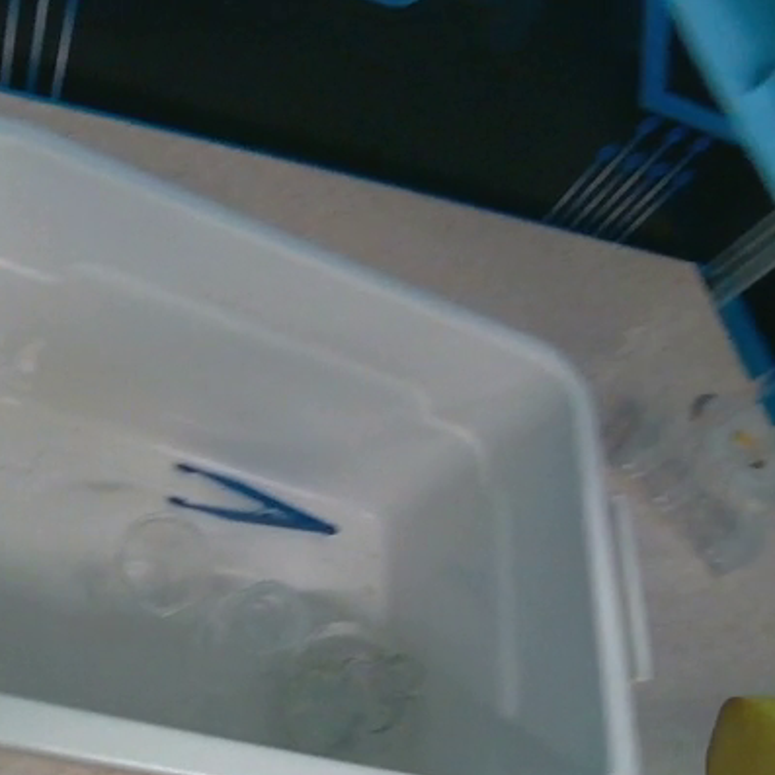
I need to know whether the blue tweezers at x=276, y=514 is less than 30 inches from the hand's fingertips. Write 1 for yes and 0 for no.
1
How far away from the fingertips is the white bin at x=38, y=328?
~13.7 inches
